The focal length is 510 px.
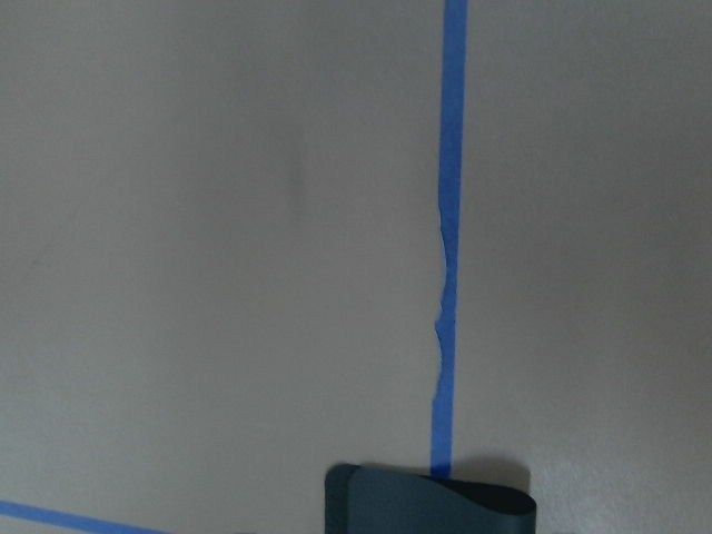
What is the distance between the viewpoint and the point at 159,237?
0.280 meters

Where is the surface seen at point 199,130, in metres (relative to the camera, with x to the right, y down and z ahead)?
(-0.081, -0.070, 0.265)

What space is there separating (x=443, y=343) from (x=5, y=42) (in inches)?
11.55

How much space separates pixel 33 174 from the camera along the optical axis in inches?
11.61

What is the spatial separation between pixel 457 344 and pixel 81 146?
230mm

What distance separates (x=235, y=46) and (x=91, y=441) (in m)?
0.244

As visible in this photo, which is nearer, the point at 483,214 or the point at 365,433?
the point at 483,214

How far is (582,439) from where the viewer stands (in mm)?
238

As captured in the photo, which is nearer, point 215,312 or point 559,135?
point 559,135

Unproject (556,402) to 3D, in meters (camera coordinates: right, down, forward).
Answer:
(0.093, 0.064, 0.239)

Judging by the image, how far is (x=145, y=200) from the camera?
0.915 feet

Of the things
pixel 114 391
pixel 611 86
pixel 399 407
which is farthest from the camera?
pixel 114 391

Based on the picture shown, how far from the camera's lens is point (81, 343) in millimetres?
302

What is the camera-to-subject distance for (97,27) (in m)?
0.272

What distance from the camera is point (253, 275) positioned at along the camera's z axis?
0.882 ft

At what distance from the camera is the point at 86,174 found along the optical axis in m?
0.286

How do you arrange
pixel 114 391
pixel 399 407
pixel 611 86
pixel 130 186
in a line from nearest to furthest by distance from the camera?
1. pixel 611 86
2. pixel 399 407
3. pixel 130 186
4. pixel 114 391

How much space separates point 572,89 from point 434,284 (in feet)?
0.342

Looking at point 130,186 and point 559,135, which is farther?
point 130,186

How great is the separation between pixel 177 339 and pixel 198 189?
84 mm

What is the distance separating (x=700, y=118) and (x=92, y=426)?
1.157 feet

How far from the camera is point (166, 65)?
265 millimetres

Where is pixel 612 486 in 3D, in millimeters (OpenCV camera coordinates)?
(119, 103, 237)
